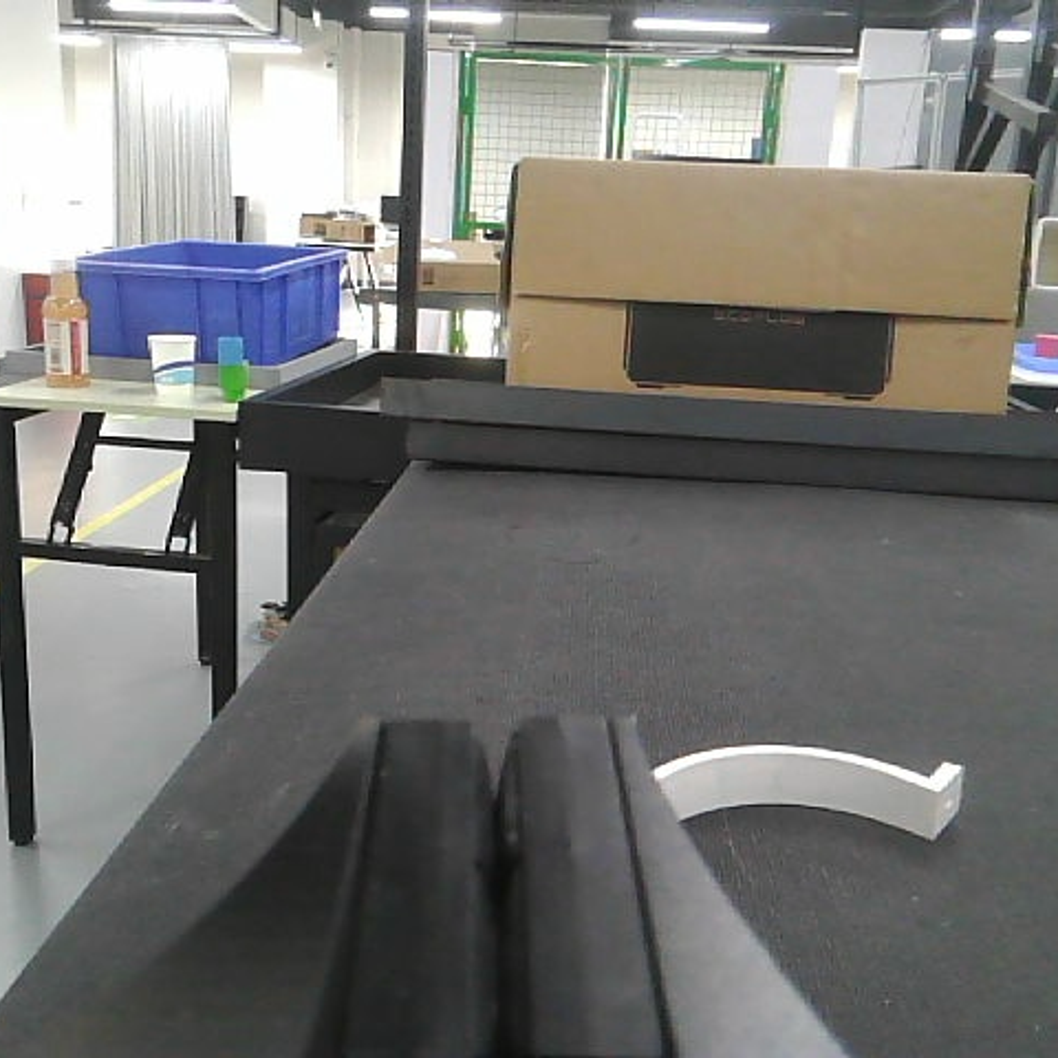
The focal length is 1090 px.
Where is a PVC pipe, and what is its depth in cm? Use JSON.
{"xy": [810, 781], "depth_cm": 47.0}
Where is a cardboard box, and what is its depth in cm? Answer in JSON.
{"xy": [765, 289], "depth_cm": 106.6}
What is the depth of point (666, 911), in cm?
8.1
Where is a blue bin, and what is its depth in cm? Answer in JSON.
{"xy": [210, 298], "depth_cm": 185.9}
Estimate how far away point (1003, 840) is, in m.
0.45
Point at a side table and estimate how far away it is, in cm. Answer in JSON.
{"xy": [106, 402], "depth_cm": 170.8}
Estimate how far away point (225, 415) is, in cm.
164.4
